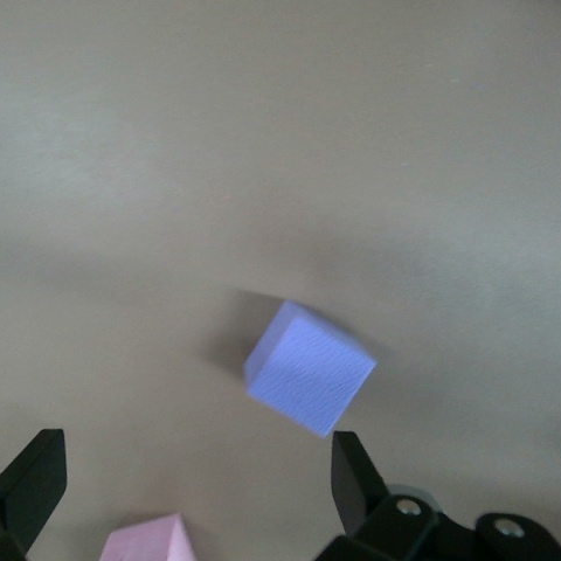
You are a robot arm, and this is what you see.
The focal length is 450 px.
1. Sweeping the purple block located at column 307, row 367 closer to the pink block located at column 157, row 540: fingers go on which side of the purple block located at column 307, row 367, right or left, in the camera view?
right
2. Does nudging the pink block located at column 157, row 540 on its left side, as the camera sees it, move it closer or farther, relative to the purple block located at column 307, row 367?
closer
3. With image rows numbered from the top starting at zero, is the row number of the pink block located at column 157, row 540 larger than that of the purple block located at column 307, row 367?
yes
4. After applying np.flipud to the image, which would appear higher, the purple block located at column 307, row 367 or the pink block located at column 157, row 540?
the pink block
